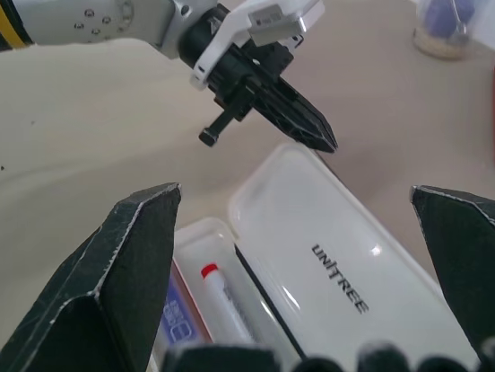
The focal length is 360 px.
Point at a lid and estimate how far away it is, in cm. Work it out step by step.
Pixel: (347, 290)
Edge pixels: (293, 334), (394, 239)
Apparent size = √((394 - 293)² + (334 - 239)²) = 139 px
Actual size ≈ 9.6 cm
Depth = focal length · actual size / apparent size = 360 · 9.6 / 139 = 24.9 cm
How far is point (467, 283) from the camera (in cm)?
7.7
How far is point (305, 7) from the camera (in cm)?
20.3
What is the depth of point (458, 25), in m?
0.51
